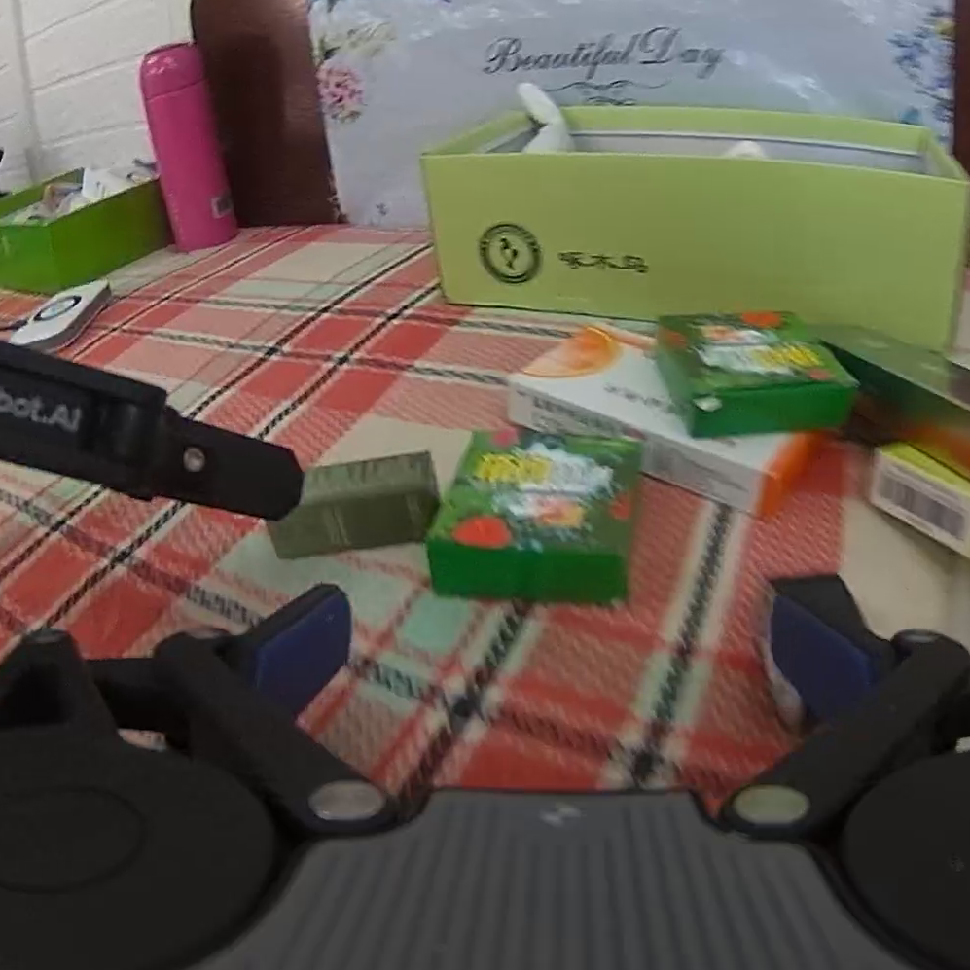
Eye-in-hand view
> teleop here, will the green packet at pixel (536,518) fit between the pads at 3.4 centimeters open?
no
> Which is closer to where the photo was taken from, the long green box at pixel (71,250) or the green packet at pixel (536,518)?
the green packet
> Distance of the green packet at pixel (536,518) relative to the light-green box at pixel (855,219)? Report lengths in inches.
8.1 inches
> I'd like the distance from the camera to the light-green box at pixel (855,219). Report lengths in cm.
30.3 centimeters
